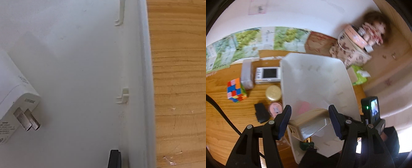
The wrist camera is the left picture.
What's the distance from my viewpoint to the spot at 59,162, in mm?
129 mm
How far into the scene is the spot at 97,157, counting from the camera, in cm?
12.7 cm
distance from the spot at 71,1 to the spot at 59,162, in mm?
121 mm
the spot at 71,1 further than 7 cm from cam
yes
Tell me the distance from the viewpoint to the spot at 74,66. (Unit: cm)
13.5 cm
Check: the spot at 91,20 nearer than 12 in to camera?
yes
